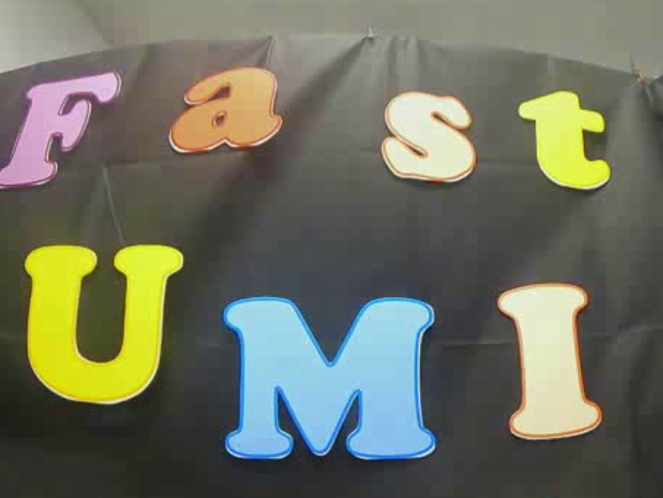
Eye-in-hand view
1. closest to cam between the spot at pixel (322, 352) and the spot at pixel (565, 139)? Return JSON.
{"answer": "spot at pixel (322, 352)"}
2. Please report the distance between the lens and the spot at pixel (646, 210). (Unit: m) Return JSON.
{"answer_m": 0.850}
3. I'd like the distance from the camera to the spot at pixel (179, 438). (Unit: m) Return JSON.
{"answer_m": 0.732}
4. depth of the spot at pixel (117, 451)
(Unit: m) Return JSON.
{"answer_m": 0.723}
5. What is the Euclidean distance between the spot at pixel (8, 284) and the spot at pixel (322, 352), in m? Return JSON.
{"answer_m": 0.676}
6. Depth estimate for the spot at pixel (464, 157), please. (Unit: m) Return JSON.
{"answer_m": 0.919}
